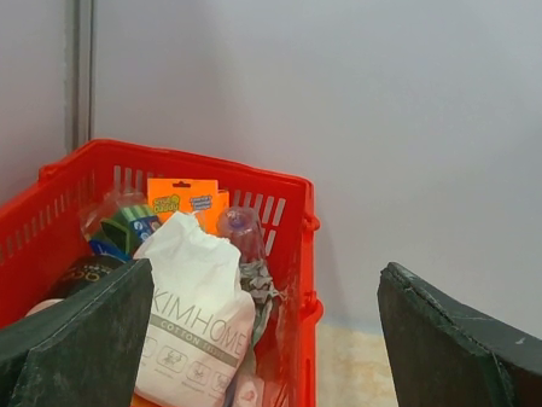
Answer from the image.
the surface at (x=421, y=213) depth (from camera): 69.1 cm
the surface at (x=18, y=118) depth from viewpoint: 54.8 cm
closest to lens, the surface at (x=65, y=172) or the surface at (x=17, y=300): The surface at (x=17, y=300)
